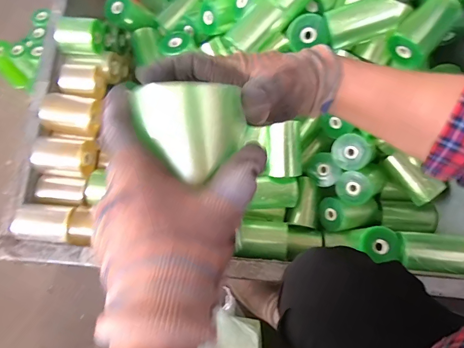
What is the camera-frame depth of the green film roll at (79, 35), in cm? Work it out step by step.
Edge pixels: (53, 35), (104, 35)
Real span across the line of sight ≈ 9.7 cm
Span in the image = 104 - 53 = 51 px
Focal length ≈ 350 px
Distance = focal length · real span / span in the image = 350 · 9.7 / 51 = 66.6 cm
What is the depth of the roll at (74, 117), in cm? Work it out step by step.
Edge pixels: (38, 109), (100, 119)
Real span across the line of sight ≈ 11.5 cm
Span in the image = √((100 - 38)² + (119 - 109)²) = 63 px
Distance = focal length · real span / span in the image = 350 · 11.5 / 63 = 63.9 cm
